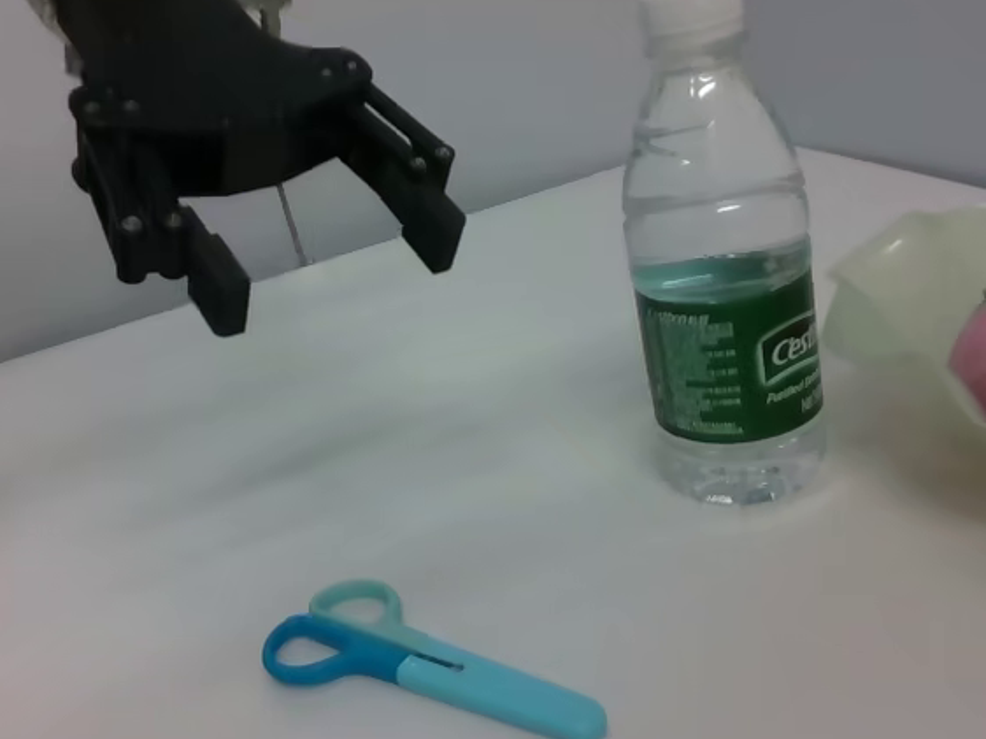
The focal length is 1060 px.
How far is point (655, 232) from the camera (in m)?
0.35
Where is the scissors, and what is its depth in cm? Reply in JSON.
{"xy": [383, 648], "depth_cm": 34.7}
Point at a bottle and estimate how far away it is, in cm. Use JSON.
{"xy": [714, 190], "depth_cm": 33.6}
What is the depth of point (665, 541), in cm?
37.5
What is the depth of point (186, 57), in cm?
31.7
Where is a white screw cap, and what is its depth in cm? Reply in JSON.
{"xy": [695, 11], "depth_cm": 31.8}
